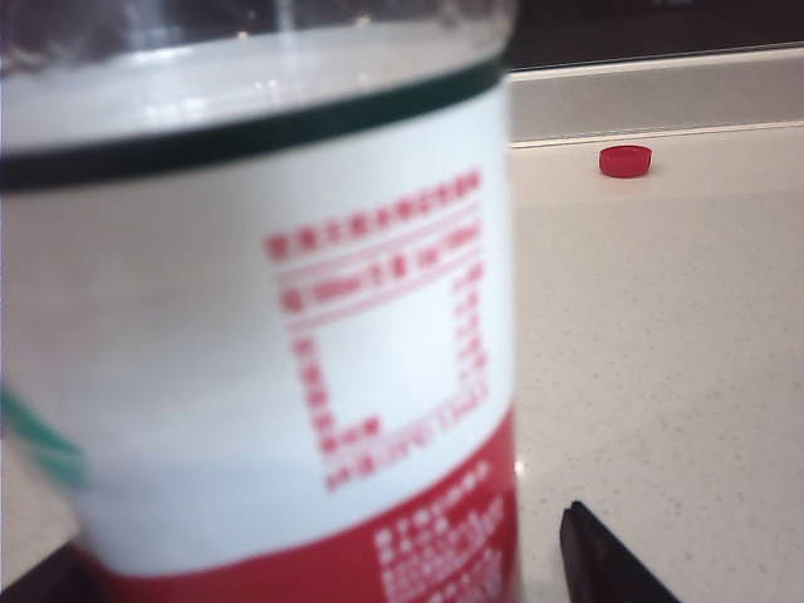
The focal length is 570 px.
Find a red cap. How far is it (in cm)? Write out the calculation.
Location: (624, 160)
Endpoints: (598, 162), (651, 162)
Span in the image = 651 - 598 = 53 px
True span ≈ 3.4 cm
Depth = focal length · true span / span in the image = 570 · 3.4 / 53 = 36.6 cm
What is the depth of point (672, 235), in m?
0.307
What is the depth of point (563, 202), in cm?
36.5
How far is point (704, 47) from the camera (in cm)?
44.6
